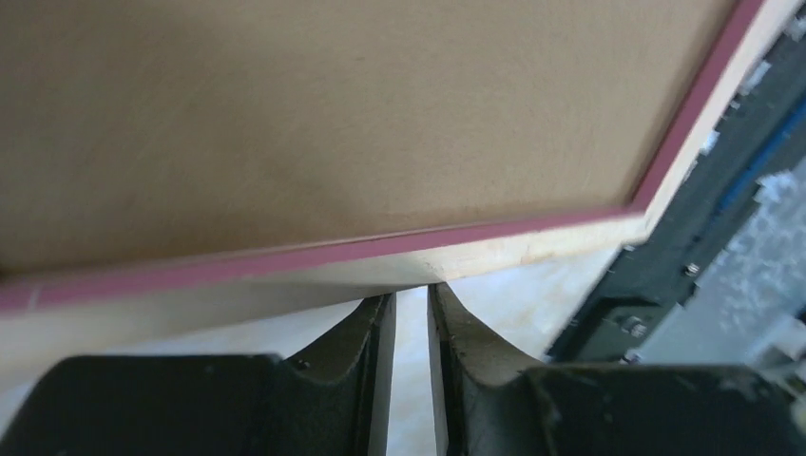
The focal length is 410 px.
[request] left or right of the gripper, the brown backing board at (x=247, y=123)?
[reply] left
